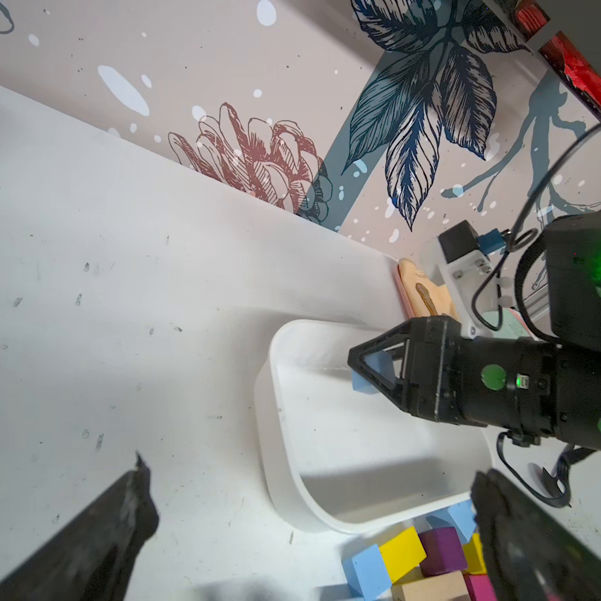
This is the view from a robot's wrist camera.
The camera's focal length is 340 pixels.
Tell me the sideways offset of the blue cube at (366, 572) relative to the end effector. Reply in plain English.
Around 0.04 metres right.

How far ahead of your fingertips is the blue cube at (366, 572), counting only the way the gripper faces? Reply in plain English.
The blue cube at (366, 572) is 0.08 metres ahead.

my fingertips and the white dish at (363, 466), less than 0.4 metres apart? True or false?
true

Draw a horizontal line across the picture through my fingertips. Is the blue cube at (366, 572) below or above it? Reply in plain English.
The blue cube at (366, 572) appears below the fingertips in the picture.

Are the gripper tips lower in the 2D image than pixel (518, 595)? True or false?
False.

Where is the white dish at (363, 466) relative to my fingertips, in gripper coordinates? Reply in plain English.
Go 0.05 metres right, 0.20 metres down and 0.16 metres forward.

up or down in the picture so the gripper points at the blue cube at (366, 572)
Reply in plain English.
Camera frame says down.

